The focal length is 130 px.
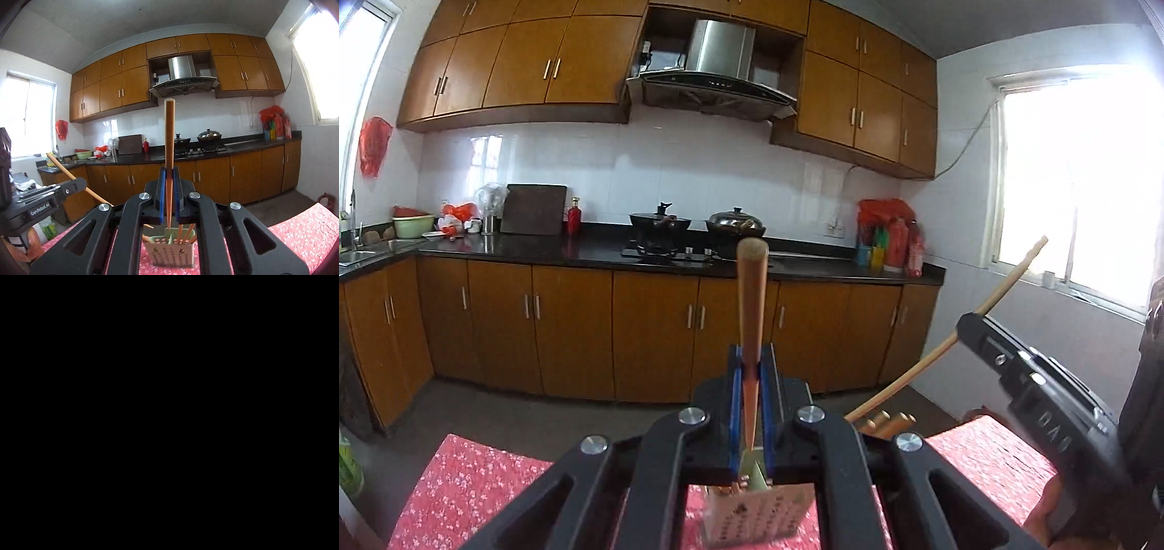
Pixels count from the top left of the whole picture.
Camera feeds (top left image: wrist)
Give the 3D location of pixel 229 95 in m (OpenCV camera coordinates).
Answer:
(0.850, -0.594, 1.657)

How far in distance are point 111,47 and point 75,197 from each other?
2429 millimetres

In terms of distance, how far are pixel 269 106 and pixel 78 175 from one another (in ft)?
10.11

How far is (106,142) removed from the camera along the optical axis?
2146 mm

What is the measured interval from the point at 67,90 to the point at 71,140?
3.058 ft

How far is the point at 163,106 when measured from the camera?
196.0 cm

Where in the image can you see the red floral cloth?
(300, 230)

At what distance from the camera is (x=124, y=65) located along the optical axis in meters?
1.65

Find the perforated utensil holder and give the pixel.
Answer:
[172,253]

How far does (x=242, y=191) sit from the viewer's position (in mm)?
1262

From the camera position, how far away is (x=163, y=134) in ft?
6.44

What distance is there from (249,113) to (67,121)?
3076 millimetres

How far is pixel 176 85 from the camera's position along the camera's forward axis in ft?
4.84

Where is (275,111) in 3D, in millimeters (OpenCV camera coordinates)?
(1565, -375, 1425)

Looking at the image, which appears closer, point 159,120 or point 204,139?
point 204,139

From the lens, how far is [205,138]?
1.52 metres

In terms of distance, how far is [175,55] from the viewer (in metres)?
1.56

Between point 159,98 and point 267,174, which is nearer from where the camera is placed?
point 267,174

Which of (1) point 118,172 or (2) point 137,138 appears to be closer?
(1) point 118,172
